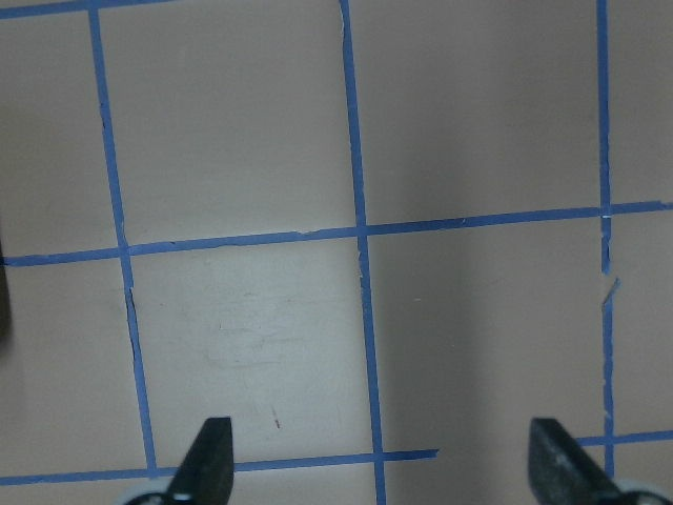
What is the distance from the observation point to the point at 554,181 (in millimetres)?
472

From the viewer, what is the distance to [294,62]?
0.463m

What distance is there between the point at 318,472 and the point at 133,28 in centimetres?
48.0

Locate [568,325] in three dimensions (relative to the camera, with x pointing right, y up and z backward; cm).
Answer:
(22.8, -7.4, -48.9)

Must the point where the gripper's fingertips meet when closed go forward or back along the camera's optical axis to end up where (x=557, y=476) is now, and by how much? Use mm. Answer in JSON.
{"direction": "back", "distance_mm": 34}

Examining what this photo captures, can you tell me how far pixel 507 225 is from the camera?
18.83 inches

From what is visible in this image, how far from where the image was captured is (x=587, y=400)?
49.8 centimetres

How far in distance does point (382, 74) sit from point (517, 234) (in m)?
0.204

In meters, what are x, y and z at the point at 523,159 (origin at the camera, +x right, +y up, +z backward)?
(0.176, 0.089, -0.471)

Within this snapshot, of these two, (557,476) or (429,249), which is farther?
(429,249)

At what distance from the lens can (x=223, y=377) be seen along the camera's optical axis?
502 millimetres

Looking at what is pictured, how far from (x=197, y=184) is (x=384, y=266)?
0.202 metres

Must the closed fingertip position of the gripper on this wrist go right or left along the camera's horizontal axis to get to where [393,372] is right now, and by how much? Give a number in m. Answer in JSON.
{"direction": "right", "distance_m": 0.042}

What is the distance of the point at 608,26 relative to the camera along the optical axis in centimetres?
45.5

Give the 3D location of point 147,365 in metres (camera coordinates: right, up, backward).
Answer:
(-0.199, -0.118, -0.502)

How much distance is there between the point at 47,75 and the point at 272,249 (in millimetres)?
274

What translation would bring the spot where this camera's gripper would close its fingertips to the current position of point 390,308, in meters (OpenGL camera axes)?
(0.038, 0.001, -0.330)

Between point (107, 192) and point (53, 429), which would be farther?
point (53, 429)

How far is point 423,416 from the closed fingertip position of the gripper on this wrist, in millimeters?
368

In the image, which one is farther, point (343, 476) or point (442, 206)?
point (343, 476)

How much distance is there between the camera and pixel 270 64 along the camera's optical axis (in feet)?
1.521

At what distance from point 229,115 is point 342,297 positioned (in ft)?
0.687

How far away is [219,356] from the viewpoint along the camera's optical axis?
1.637 feet

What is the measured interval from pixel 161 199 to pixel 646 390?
527 mm

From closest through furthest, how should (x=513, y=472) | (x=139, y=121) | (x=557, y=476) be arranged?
1. (x=557, y=476)
2. (x=139, y=121)
3. (x=513, y=472)

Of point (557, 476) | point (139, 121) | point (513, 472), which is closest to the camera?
point (557, 476)

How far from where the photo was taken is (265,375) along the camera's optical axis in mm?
501
